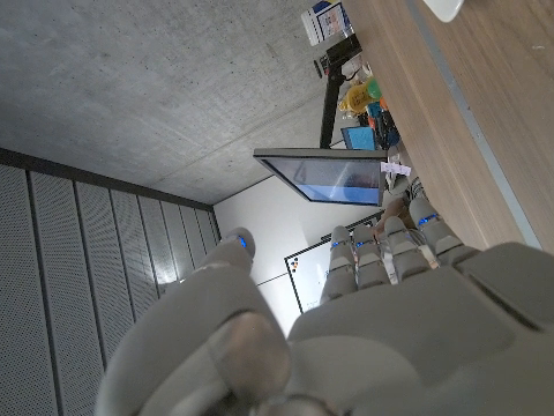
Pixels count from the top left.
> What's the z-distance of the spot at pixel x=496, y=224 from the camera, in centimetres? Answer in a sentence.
The distance between the lens and the spot at pixel x=496, y=224 is 24.7 centimetres.
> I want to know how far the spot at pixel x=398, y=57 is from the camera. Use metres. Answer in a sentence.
Measured from the camera, the spot at pixel x=398, y=57 is 0.365 metres away.
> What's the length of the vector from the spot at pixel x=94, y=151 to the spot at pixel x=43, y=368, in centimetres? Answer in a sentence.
The vector from the spot at pixel x=94, y=151 to the spot at pixel x=43, y=368 has a length of 98.8 centimetres.
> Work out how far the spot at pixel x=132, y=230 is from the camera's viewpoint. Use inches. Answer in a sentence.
Measured from the camera, the spot at pixel x=132, y=230 is 72.1 inches away.
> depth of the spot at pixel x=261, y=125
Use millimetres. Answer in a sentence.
The distance from the camera to the spot at pixel x=261, y=125 is 1811 millimetres.
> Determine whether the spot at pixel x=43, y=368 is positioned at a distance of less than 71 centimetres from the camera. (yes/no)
no
